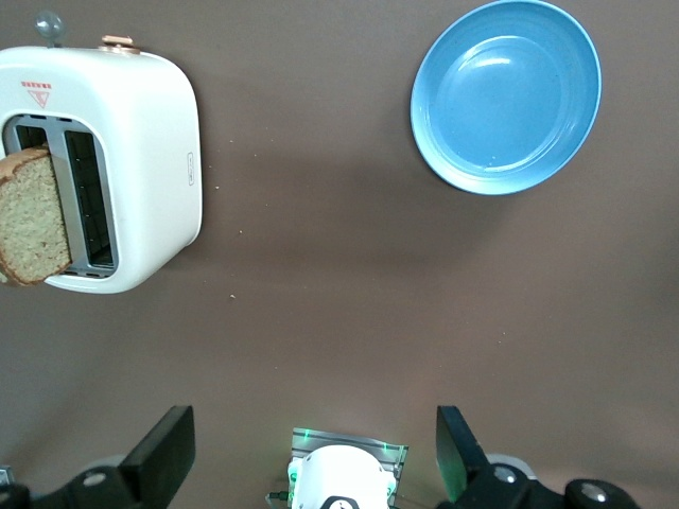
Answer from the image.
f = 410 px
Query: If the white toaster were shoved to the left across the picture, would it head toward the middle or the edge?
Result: The edge
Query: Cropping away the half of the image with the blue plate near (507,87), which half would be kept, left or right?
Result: Left
